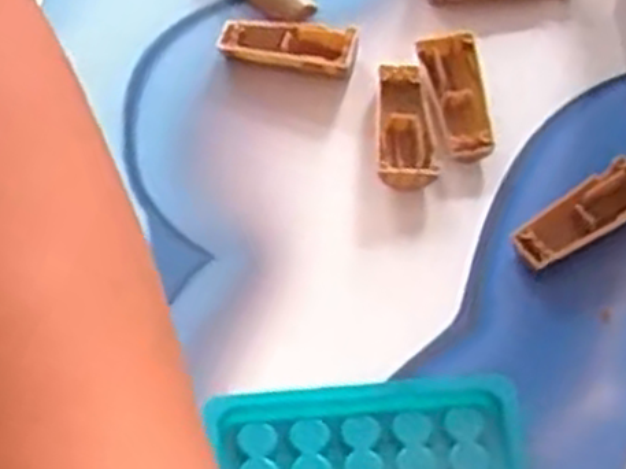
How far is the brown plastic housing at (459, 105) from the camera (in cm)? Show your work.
Endpoints: (443, 35), (470, 162)
Actual size ≈ 4.5 cm
Size in the image = sqrt((470 - 443)^2 + (162 - 35)^2) = 130 px
Focal length ≈ 1040 px
Depth = focal length * actual size / size in the image = 1040 * 4.5 / 130 = 36.0 cm
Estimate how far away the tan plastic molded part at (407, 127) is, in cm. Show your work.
Endpoints: (401, 64), (409, 191)
Actual size ≈ 4.4 cm
Size in the image = sqrt((409 - 401)^2 + (191 - 64)^2) = 127 px
Depth = focal length * actual size / size in the image = 1040 * 4.4 / 127 = 36.0 cm
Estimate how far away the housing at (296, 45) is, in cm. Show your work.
Endpoints: (221, 31), (356, 55)
Actual size ≈ 5.0 cm
Size in the image = sqrt((356 - 221)^2 + (55 - 31)^2) = 137 px
Depth = focal length * actual size / size in the image = 1040 * 5.0 / 137 = 38.0 cm
